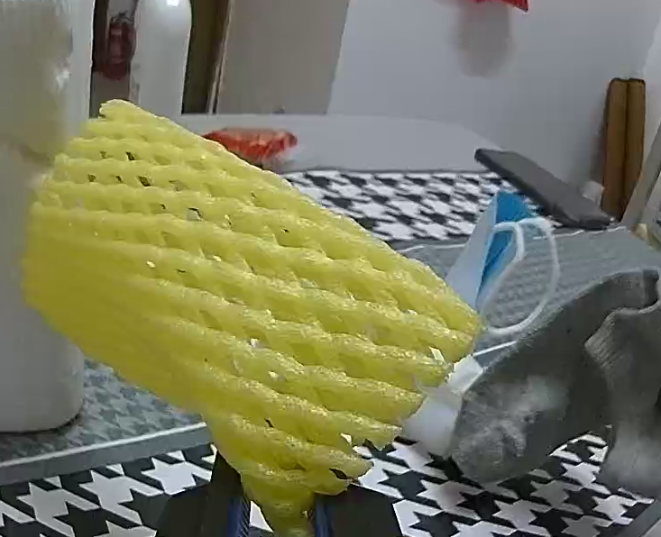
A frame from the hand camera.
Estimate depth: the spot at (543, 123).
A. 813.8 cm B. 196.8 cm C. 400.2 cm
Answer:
B.
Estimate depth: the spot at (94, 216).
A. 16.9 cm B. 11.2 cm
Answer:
B.
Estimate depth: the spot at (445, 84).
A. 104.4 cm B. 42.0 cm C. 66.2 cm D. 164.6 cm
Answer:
D.
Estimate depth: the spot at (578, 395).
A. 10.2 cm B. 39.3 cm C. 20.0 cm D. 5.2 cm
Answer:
C.
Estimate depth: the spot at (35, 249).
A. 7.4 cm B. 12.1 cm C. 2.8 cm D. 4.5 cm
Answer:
B.
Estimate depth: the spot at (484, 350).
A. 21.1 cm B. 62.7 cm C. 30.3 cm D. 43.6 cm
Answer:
C.
